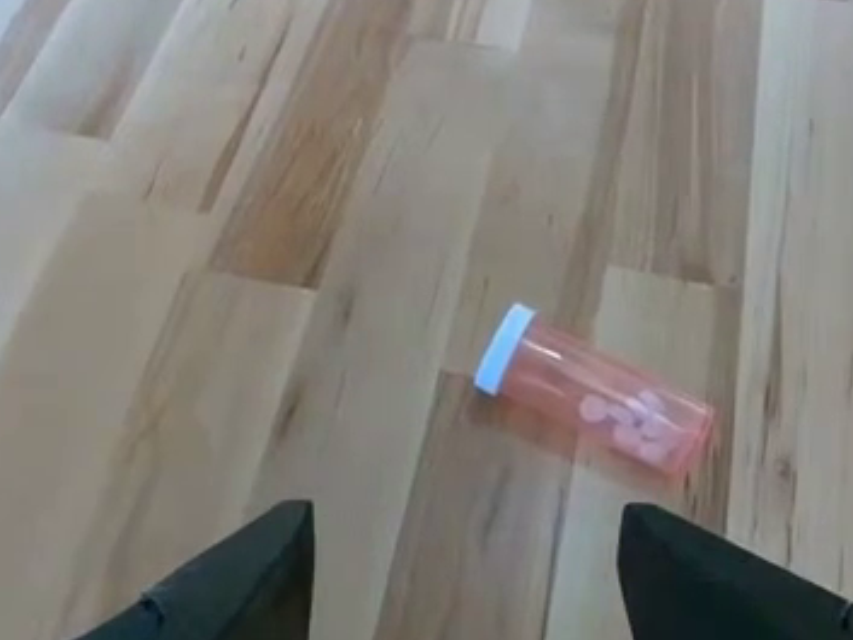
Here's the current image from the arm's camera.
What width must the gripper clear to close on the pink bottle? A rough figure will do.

Best guess: 0.02 m.

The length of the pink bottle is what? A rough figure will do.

Estimated 0.06 m.

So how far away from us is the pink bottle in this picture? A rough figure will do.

I'd estimate 0.22 m.

